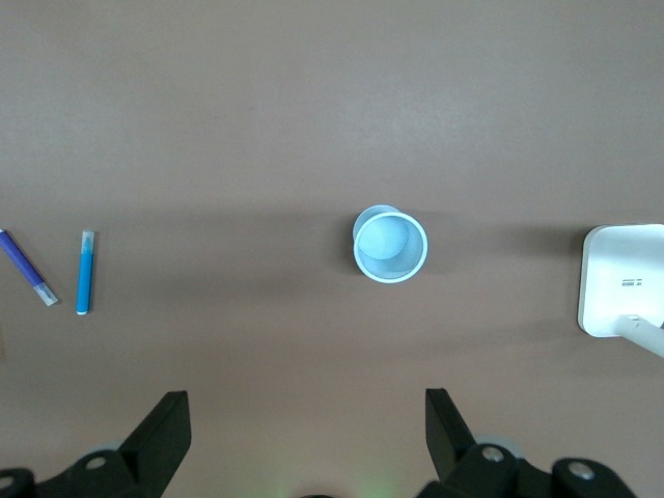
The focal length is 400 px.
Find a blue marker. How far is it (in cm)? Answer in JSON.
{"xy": [88, 236], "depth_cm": 59.0}
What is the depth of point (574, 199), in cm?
57.1
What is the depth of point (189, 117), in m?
0.556
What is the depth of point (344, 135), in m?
0.558
